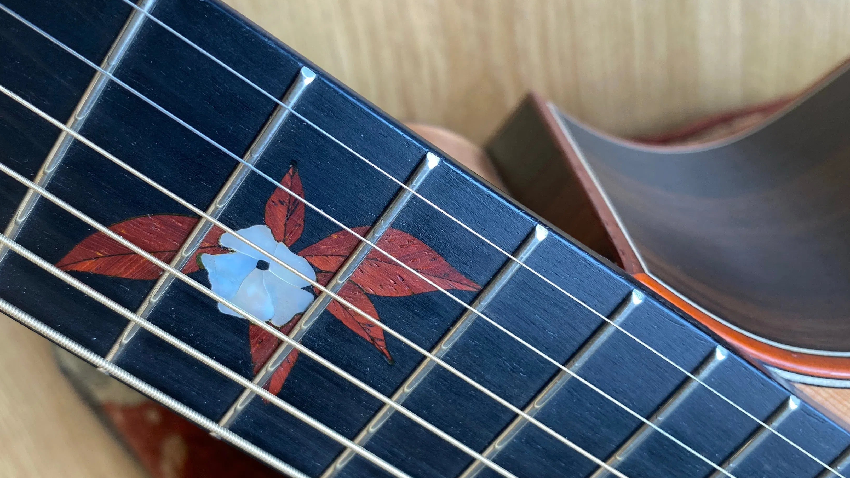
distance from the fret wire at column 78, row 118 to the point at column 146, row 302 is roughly 31 millimetres
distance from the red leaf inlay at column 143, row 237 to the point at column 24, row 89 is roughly 27 millimetres
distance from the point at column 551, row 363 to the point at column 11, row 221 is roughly 90 millimetres
